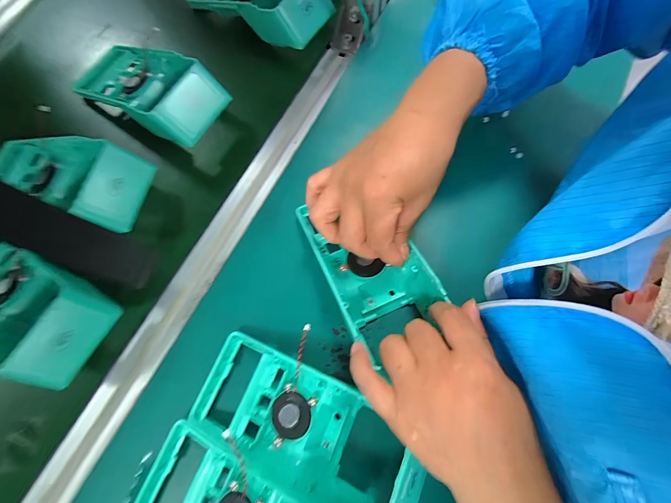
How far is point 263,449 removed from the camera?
0.242 m

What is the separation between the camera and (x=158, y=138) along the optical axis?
0.344 m

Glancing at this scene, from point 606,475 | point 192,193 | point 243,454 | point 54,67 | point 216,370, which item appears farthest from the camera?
point 54,67

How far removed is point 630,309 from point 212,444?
0.301 meters

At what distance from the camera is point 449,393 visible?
18.8 centimetres

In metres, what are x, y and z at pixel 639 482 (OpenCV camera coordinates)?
(0.134, 0.102, 0.136)

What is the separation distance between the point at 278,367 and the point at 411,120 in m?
0.221

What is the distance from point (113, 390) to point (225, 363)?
108mm

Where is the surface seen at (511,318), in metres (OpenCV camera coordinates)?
(0.119, 0.045, 0.210)

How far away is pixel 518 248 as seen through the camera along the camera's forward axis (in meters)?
0.207

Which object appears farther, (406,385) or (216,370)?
(216,370)

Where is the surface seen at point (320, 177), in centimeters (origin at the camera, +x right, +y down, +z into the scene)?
(-1.2, -6.2, 26.1)

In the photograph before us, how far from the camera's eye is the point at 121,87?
0.356m

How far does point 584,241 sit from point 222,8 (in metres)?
0.447

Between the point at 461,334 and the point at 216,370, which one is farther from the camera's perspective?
the point at 216,370

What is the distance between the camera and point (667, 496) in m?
0.129

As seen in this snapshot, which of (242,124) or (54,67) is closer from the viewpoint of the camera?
(242,124)

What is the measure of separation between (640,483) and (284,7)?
461mm

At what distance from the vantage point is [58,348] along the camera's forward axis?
25.3 centimetres

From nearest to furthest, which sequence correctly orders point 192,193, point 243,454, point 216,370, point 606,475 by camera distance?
1. point 606,475
2. point 243,454
3. point 216,370
4. point 192,193

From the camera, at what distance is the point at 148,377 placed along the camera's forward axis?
28.1 centimetres

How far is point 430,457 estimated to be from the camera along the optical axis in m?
0.189

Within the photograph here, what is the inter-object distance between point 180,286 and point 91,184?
0.391ft
